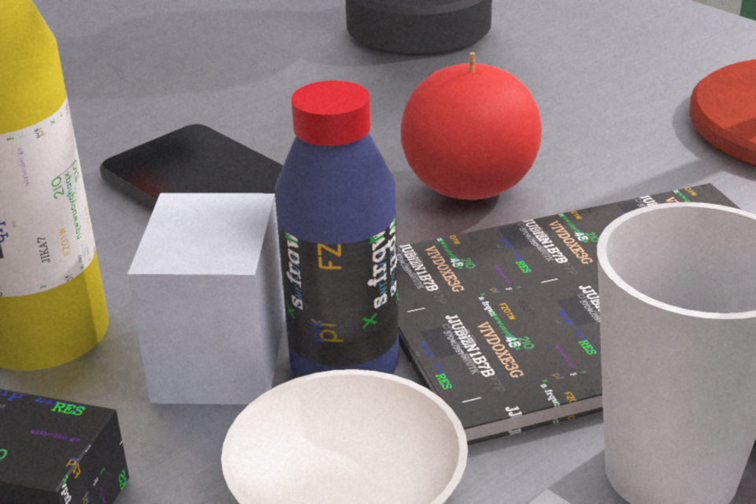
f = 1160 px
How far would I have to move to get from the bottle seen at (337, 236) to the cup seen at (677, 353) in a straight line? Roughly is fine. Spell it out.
One hundred thirty-nine millimetres
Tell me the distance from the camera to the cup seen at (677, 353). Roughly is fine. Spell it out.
Three hundred seventy-seven millimetres
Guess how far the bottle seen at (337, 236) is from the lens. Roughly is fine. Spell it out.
Four hundred forty-eight millimetres
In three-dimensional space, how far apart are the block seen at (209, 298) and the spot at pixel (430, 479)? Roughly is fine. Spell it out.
One hundred twelve millimetres
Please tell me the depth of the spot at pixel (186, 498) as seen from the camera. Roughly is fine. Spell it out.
Four hundred forty-two millimetres
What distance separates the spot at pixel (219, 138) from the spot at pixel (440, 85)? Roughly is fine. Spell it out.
One hundred forty-nine millimetres
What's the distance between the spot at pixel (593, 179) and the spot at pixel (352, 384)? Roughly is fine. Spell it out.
Two hundred thirty-three millimetres
